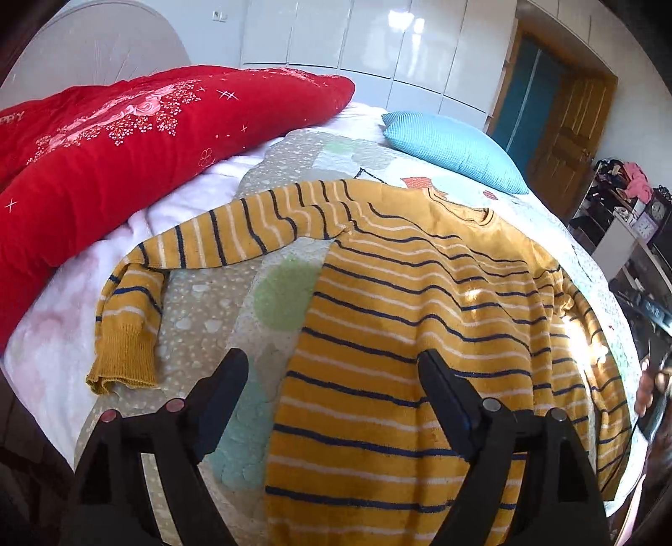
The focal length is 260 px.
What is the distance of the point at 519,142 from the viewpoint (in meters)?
2.218

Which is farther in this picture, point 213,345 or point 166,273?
point 166,273

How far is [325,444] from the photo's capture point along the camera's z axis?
0.138 metres

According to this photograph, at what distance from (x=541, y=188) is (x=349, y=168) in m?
2.978

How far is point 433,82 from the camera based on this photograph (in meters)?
1.458

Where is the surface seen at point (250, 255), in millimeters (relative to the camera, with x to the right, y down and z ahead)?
(-84, -27, 252)

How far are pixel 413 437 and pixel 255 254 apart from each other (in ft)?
0.717

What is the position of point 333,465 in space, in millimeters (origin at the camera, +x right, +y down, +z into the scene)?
(0, 111, 128)

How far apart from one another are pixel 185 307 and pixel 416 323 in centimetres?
20.9

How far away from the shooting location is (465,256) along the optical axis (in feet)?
0.971

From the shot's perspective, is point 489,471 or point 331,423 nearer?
point 489,471

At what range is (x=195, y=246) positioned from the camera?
8.92 inches

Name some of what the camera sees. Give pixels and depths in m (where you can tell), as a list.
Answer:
- striped yellow sweater (420, 336): 0.209 m
- blue pillow (454, 151): 0.532 m
- quilt (202, 311): 0.202 m
- sleeve (219, 240): 0.243 m
- red duvet (105, 147)
- white blanket (51, 319)

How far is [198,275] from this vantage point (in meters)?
0.228

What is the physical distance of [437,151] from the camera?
54.1cm

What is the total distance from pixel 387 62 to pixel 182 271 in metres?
2.114

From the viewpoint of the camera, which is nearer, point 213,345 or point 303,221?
point 213,345

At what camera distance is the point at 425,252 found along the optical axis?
0.286 m
